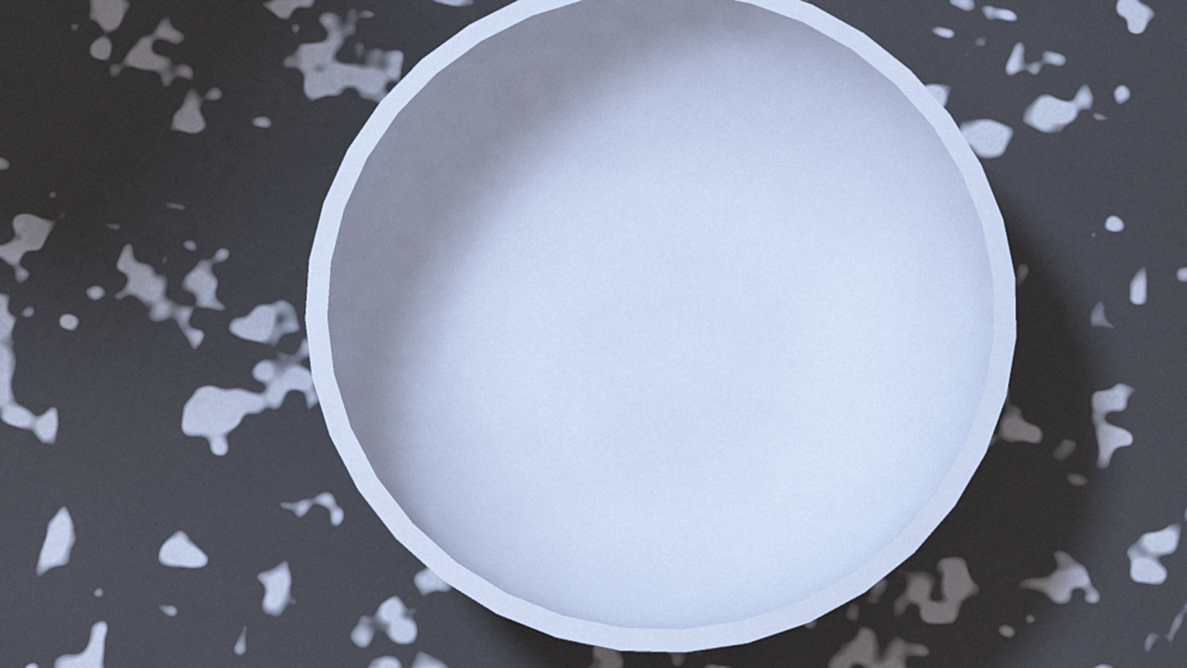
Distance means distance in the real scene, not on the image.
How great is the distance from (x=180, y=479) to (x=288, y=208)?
45mm

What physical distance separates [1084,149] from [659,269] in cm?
6.9

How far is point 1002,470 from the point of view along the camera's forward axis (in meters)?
0.356

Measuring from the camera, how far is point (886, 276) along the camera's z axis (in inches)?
13.96

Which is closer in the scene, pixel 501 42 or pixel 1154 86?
pixel 501 42

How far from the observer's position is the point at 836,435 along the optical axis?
352mm

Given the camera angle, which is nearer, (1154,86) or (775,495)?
(775,495)

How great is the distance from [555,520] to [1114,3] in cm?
12.1

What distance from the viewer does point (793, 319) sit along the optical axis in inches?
14.13

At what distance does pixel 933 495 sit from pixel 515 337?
7.1 centimetres

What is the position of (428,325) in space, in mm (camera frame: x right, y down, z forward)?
(-24, -1, 355)

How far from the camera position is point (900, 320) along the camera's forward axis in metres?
0.352

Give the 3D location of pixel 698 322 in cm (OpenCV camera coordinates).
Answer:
(1.6, -0.2, 35.9)

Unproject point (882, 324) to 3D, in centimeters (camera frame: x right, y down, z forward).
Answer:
(4.3, -0.1, 35.4)

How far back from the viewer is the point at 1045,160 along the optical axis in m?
0.370

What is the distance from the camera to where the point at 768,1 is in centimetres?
34.4

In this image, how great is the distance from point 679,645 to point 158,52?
131mm

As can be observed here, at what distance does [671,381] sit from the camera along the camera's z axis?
35.6 centimetres

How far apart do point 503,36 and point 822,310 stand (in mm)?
63

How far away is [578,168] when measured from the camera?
36.4cm
